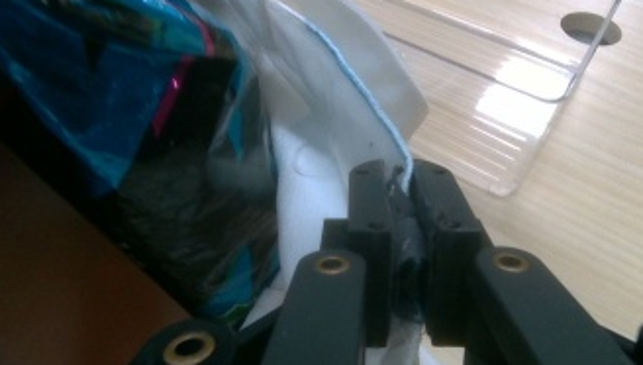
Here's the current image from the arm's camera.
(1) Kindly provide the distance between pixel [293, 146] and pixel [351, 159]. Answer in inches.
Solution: About 0.9 in
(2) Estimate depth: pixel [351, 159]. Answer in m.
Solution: About 0.131 m
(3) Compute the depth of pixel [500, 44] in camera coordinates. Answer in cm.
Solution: About 33.4 cm
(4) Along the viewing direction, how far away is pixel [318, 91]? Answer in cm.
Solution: About 13.0 cm
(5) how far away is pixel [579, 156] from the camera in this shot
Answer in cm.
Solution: About 25.9 cm
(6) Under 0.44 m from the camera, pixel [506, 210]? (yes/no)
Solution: Yes
